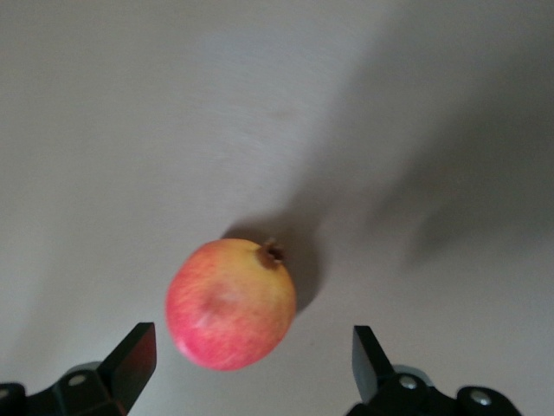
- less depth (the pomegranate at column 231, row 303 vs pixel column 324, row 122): the pomegranate at column 231, row 303
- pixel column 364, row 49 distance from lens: 18.8cm
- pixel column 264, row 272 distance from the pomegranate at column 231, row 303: 2.6cm
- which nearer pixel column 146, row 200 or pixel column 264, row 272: pixel column 264, row 272
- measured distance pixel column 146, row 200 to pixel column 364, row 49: 18.1cm
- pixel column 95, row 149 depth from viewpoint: 25.0cm
